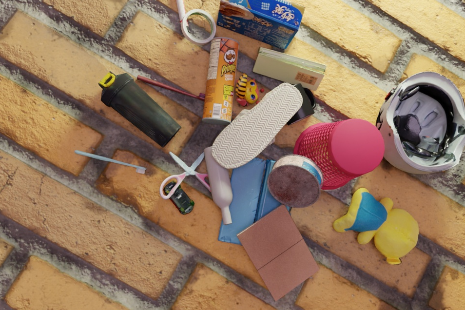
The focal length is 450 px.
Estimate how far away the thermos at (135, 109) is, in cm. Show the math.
Opposite edges: (103, 77), (171, 139)
True span parallel to the image plane: about 22.9 cm
Span in the image = sqrt((171 - 103)^2 + (139 - 77)^2) = 92 px
Distance from the camera = focal length * true span / span in the image = 450 * 22.9 / 92 = 112.0 cm
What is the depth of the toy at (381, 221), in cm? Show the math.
Opposite edges: (348, 206), (414, 246)
True span parallel to the image plane: about 20.2 cm
Span in the image = sqrt((414 - 348)^2 + (246 - 206)^2) = 77 px
Distance from the camera = focal length * true span / span in the image = 450 * 20.2 / 77 = 118.1 cm
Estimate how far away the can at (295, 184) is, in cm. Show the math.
Opposite edges: (267, 181), (323, 181)
True span parallel to the image plane: about 13.5 cm
Span in the image = 323 - 267 = 56 px
Distance from the camera = focal length * true span / span in the image = 450 * 13.5 / 56 = 108.5 cm
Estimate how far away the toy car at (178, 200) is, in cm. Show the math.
Opposite edges: (167, 183), (190, 212)
True span parallel to the image plane: about 9.2 cm
Span in the image = sqrt((190 - 167)^2 + (212 - 183)^2) = 37 px
Distance from the camera = focal length * true span / span in the image = 450 * 9.2 / 37 = 111.9 cm
